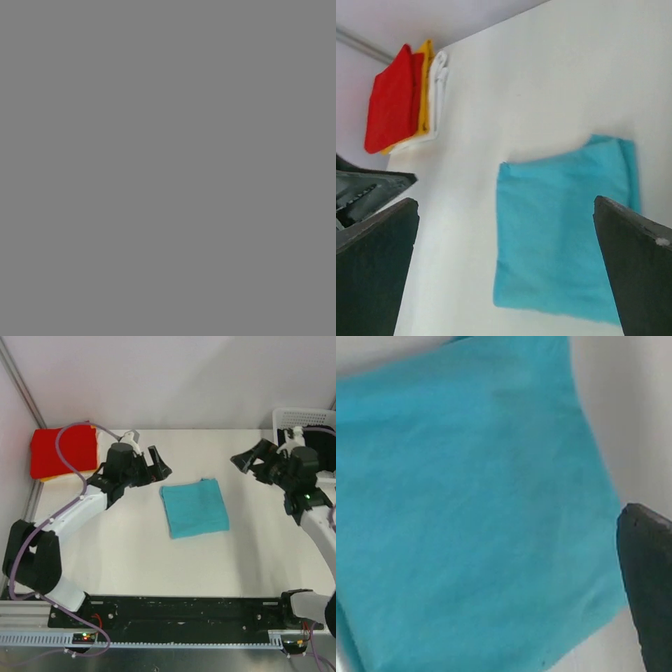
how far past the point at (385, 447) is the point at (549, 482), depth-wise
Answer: Around 0.071 metres, I think.
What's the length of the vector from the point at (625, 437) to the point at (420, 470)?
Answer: Best guess: 0.193 metres.
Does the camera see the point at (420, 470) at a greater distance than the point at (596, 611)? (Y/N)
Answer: N.
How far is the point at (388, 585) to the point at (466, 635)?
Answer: roughly 0.059 metres
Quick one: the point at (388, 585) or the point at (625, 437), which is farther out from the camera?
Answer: The point at (625, 437) is deeper.
